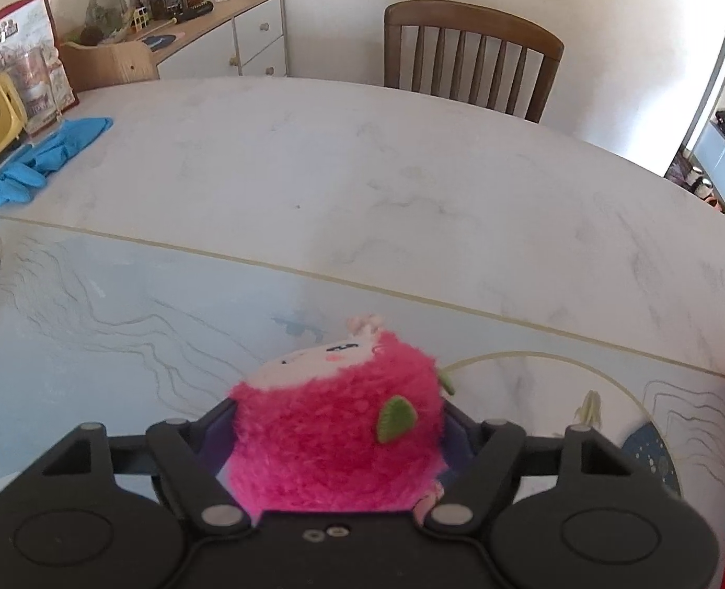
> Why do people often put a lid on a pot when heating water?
A lid keeps heat in, so the water boils sooner.
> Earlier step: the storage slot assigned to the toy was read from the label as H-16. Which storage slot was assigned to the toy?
The toy was assigned to slot H-16.
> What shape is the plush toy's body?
Its body is rounded, a bit like a ball.
> What's the camera's distance to the spot at x=597, y=367 (cm)?
I'd estimate 22.5cm.
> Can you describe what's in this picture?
A black gripper is around a fluffy pink plush toy on a table with a marble-like pattern, with a blue glove off to the left and a wooden chair on the far side.
> How far is the spot at x=382, y=196 from where the picture was taken (cm)?
About 30.8cm.
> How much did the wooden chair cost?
I can't tell the chair's price from a photo.
> Relative to the camera, is the spot at x=108, y=396 nearer than the blue-patterned mat at x=112, y=322? Reply YES or NO.
YES
> Could you estimate how far the table at x=399, y=174 is from the camera (cm)?
32.6cm from the camera.
